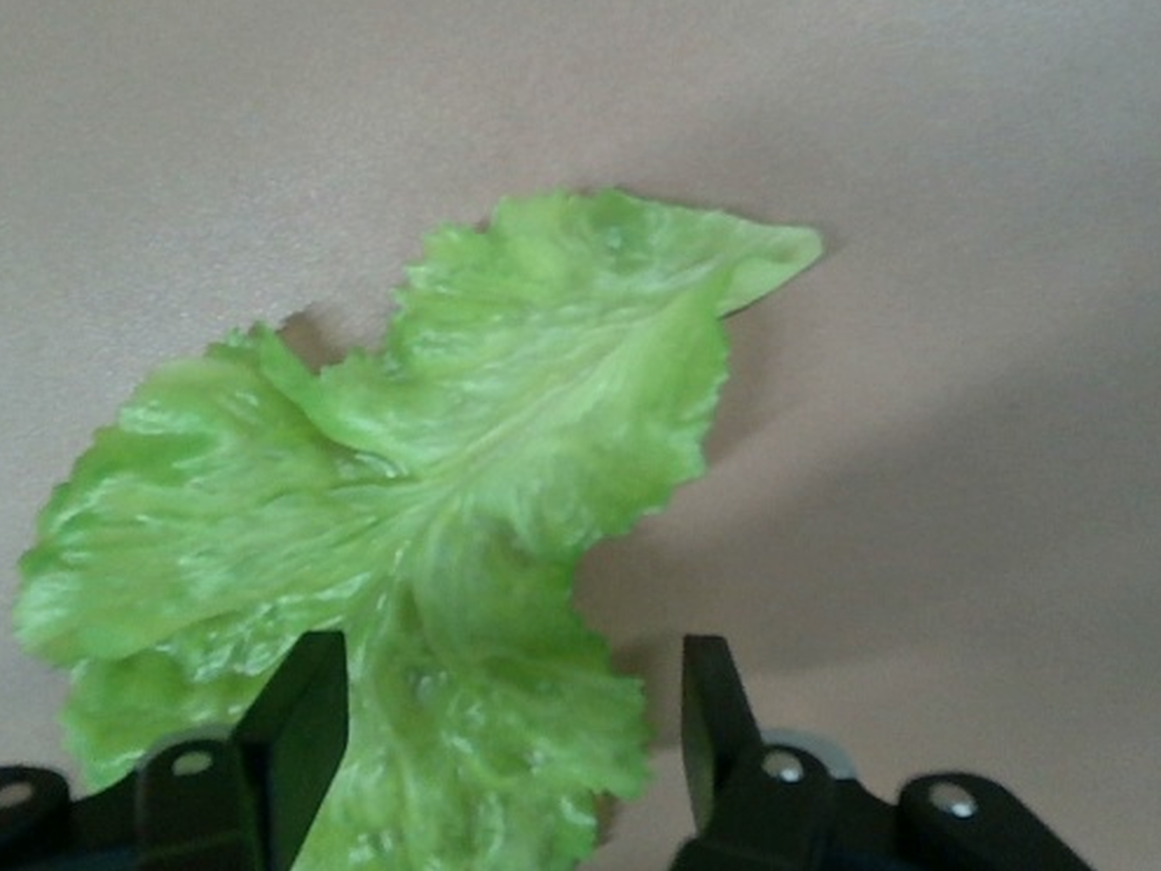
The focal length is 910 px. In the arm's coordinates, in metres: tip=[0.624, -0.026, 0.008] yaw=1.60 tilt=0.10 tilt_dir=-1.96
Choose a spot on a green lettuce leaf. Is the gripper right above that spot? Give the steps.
Green lettuce leaf: pixel (410, 497)
Spot straight below the gripper: (519, 680)
Gap right in the image ≈ -0.018 m
Gap up in the image ≈ 0.035 m
Image right, in the arm's axes = (cos(yaw), sin(yaw)) = (cos(1.60), sin(1.60)) = (-0.029, 1.000)
Image up, in the arm's axes = (-sin(yaw), cos(yaw)) = (-1.000, -0.029)
Move = gap right · image right + gap up · image up = -0.018 · (-0.029, 1.000) + 0.035 · (-1.000, -0.029) = (-0.034, -0.019) m
Goal = tip + move = (0.624, -0.026) + (-0.034, -0.019) = (0.590, -0.045) m
Distance to move = √((-0.034)² + (-0.019)²) = 0.039 m
Lined up (within 0.02 m)? 0.039 ≥ 0.02, so no
